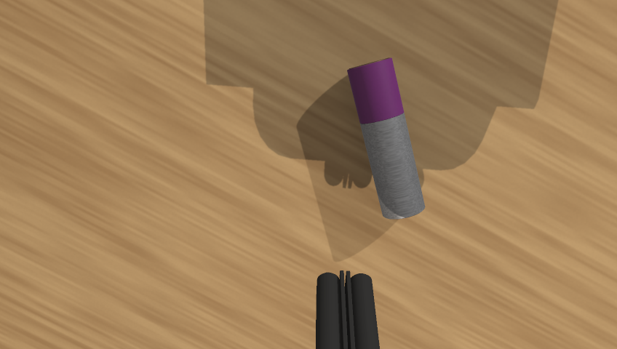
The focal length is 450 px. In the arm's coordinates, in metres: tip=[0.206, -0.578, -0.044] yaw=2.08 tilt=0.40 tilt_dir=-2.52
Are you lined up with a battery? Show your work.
Battery: pixel (386, 138)
Going straight down, the gripper lands at: (342, 243)
Error right in the image ≈ 0.012 m
Error up in the image ≈ 0.042 m
Image right, in the arm's axes = (cos(yaw), sin(yaw)) = (cos(2.08), sin(2.08)) = (-0.487, 0.873)
Image up, in the arm's axes = (-sin(yaw), cos(yaw)) = (-0.873, -0.487)
Move = error right · image right + error up · image up = 0.012 · (-0.487, 0.873) + 0.042 · (-0.873, -0.487) = (-0.043, -0.010) m
Target = tip + move = (0.206, -0.578) + (-0.043, -0.010) = (0.163, -0.588) m
Length of the move = √((-0.043)² + (-0.010)²) = 0.044 m
Lined up (within 0.02 m)? 0.044 ≥ 0.02, so no
